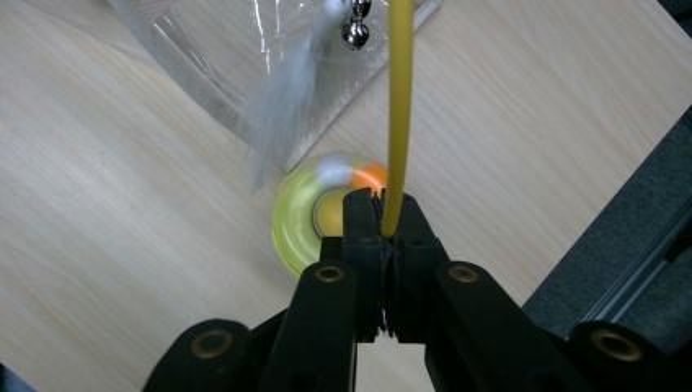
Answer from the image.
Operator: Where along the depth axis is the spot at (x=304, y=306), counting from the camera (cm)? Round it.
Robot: Roughly 6 centimetres.
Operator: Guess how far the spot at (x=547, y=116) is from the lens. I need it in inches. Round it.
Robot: Roughly 12 inches.
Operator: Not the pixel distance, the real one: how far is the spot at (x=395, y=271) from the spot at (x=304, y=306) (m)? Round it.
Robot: Roughly 0.03 metres.
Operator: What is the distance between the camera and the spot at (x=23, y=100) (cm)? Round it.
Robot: Roughly 27 centimetres.
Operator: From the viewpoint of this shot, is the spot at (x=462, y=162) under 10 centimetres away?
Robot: No.
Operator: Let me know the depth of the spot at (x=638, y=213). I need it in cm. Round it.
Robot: Roughly 105 centimetres.
